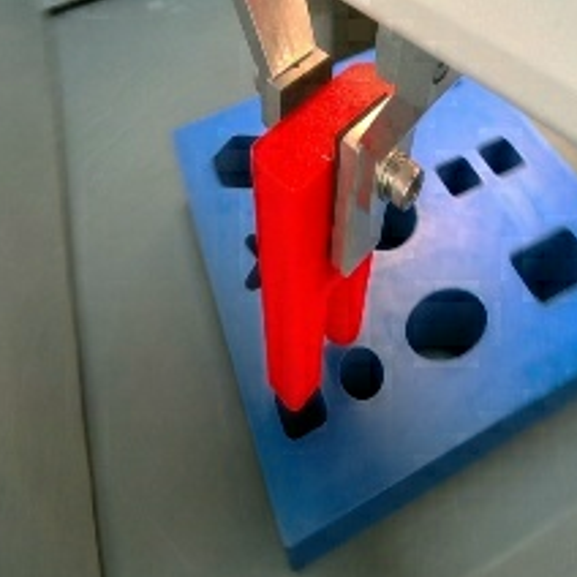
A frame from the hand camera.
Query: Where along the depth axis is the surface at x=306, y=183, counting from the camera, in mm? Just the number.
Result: 114
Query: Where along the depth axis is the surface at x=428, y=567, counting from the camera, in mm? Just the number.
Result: 217
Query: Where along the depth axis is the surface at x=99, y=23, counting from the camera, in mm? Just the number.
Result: 479
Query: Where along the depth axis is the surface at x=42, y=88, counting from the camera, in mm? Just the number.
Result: 413
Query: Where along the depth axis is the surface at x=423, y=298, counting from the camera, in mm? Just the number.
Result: 232
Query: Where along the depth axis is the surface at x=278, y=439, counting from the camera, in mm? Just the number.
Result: 204
